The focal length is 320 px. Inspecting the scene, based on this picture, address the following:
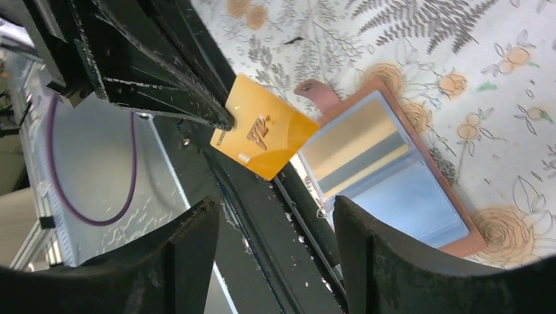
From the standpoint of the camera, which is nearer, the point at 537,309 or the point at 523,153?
the point at 537,309

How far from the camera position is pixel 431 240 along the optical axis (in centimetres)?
23.9

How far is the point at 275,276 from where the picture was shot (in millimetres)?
329

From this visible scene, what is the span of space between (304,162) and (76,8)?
215mm

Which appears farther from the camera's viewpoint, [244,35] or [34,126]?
[34,126]

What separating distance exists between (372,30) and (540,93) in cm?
13.8

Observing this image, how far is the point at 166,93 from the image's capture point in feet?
0.65

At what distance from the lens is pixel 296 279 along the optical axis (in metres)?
0.32

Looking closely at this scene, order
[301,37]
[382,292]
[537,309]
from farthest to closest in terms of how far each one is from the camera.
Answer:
[301,37] > [382,292] > [537,309]

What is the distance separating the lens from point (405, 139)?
257 mm

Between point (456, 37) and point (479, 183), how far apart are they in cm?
11.4

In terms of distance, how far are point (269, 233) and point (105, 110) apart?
39.9 cm

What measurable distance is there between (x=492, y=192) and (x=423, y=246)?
186mm

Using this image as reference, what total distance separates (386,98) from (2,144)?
285.6 centimetres

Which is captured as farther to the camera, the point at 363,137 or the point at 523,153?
the point at 363,137

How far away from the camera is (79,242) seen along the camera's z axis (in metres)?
0.59

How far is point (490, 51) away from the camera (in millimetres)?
233

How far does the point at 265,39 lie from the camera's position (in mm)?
357

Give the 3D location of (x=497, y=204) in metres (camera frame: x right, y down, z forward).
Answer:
(0.157, 0.034, 0.225)

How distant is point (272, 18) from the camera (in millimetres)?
353

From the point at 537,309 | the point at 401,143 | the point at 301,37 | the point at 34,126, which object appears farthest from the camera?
the point at 34,126

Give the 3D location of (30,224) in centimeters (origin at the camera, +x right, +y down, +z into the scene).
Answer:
(-94.7, 25.9, 120.1)

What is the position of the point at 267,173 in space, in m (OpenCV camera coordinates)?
(-0.007, 0.012, 0.226)
